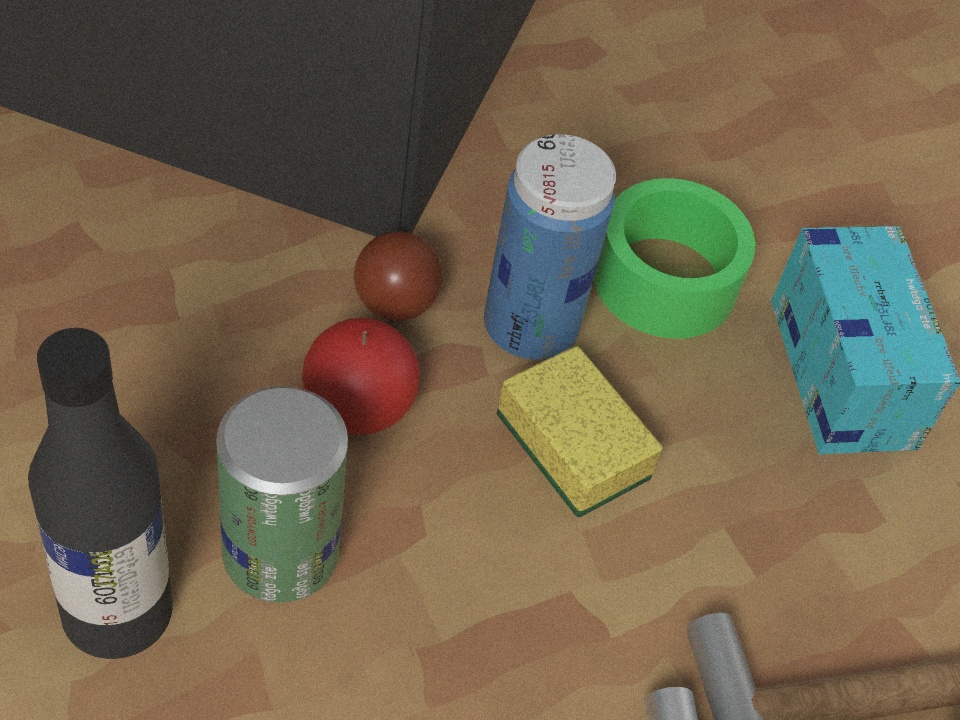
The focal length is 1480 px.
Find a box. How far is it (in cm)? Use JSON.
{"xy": [863, 340], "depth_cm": 89.0}
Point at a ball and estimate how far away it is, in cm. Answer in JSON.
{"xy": [398, 276], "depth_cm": 91.1}
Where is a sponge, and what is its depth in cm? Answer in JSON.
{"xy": [578, 430], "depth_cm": 87.4}
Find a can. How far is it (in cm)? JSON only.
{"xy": [281, 492], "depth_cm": 72.9}
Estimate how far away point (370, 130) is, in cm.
92.1
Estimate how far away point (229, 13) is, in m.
0.89
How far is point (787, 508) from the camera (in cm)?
90.1
